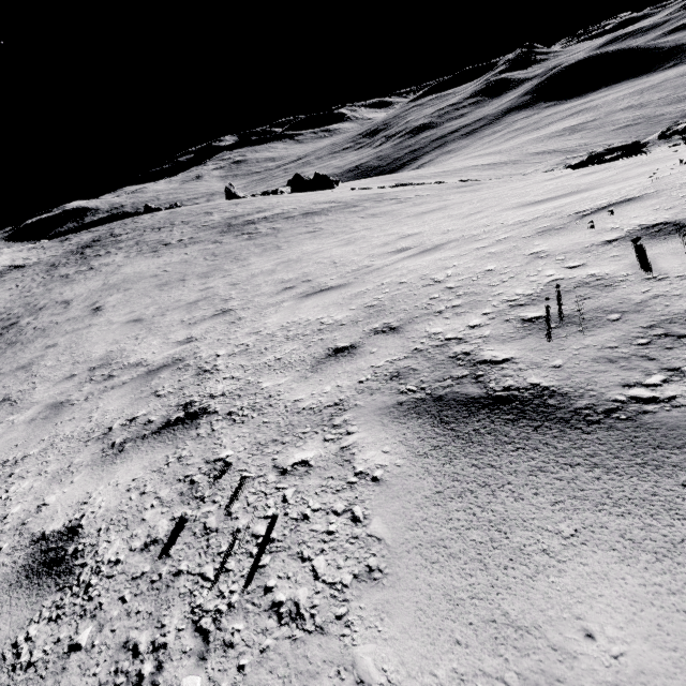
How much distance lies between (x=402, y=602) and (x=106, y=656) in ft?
3.49

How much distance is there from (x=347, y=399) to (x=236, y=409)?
0.95m

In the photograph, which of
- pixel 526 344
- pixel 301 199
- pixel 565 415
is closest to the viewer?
pixel 565 415

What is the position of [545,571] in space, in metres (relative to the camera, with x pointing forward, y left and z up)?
(0.88, -0.52, -0.59)

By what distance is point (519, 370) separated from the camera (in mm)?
1603

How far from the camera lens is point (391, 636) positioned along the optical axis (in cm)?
90

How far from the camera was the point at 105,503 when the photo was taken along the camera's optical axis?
208 cm

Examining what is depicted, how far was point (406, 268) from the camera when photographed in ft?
13.8

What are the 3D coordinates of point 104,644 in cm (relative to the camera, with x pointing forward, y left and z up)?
(122, 85, -108)

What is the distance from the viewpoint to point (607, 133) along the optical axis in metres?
52.8

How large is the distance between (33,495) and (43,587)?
4.49 ft

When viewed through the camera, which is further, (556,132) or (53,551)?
(556,132)

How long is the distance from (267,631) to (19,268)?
5124cm

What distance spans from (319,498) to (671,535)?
108 centimetres

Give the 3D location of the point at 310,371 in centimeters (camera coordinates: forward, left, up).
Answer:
(254, 24, -21)

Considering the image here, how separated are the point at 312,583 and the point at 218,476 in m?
0.94

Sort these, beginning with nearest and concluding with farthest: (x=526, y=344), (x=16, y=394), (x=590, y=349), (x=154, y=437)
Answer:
(x=590, y=349), (x=526, y=344), (x=154, y=437), (x=16, y=394)

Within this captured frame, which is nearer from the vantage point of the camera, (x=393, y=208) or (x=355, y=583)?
(x=355, y=583)

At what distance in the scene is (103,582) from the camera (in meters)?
1.50

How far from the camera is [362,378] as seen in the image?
212 centimetres

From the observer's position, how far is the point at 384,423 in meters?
1.66

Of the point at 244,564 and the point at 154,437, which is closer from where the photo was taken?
the point at 244,564

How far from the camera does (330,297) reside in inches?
172
